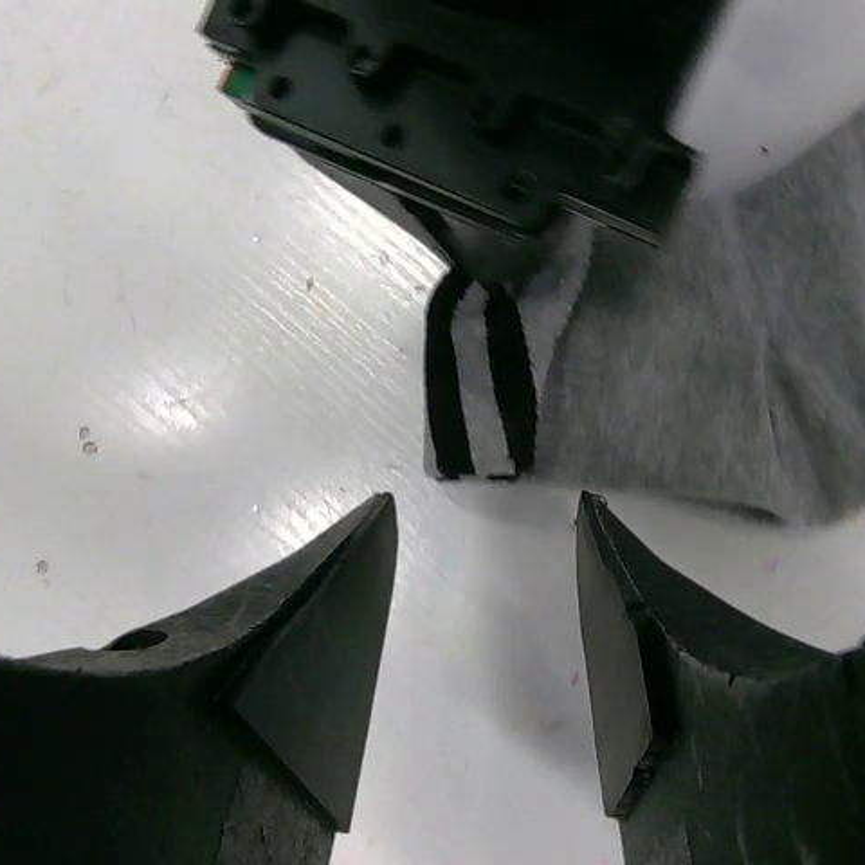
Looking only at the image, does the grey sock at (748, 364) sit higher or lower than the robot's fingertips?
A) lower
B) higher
B) higher
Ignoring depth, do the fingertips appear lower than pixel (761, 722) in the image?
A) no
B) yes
A) no
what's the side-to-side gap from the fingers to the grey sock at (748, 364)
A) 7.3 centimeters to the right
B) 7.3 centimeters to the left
A) 7.3 centimeters to the right
